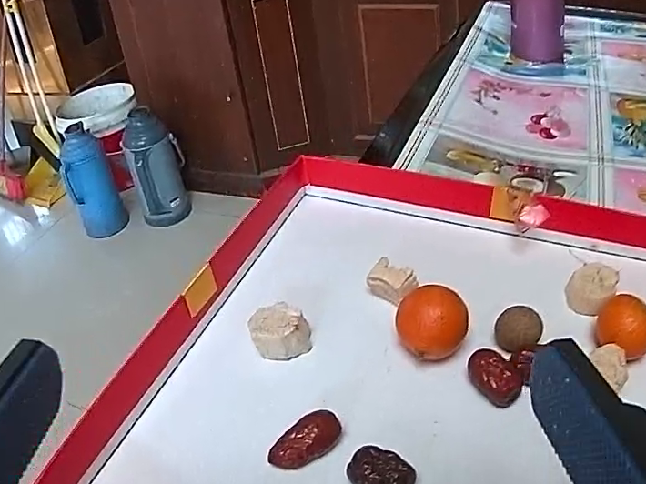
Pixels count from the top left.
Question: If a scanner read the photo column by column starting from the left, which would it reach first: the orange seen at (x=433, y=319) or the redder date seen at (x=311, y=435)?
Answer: the redder date

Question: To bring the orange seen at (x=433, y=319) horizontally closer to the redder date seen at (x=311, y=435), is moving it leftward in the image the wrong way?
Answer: no

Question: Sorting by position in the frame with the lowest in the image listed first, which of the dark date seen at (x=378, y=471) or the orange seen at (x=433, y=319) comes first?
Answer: the dark date

